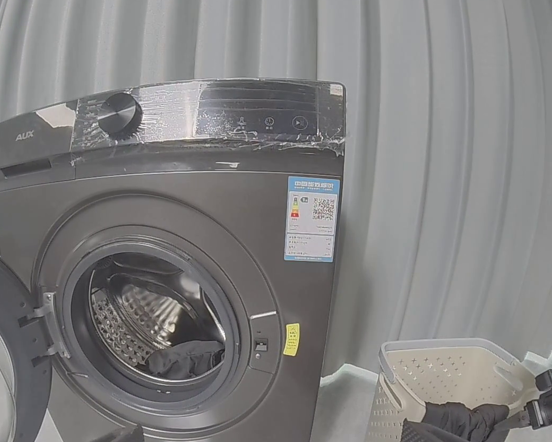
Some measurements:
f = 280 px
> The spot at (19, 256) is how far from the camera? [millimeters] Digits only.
379
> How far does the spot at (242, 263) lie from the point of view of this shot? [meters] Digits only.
0.385
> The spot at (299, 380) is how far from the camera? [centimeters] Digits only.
39.7
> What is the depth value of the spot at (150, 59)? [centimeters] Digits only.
85.6
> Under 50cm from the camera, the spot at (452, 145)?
no
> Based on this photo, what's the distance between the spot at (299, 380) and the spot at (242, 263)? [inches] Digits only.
8.5
